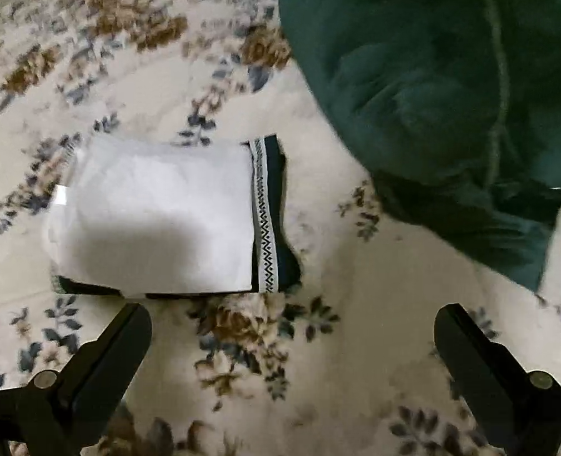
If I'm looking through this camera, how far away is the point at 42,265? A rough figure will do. Approx. 18 inches.
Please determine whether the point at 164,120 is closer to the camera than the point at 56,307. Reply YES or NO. NO.
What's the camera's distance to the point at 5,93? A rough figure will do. Approx. 24 inches.
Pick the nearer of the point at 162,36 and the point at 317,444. The point at 317,444.
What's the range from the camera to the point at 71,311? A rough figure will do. Approx. 17 inches.
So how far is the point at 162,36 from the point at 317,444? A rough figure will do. Approx. 36 inches.
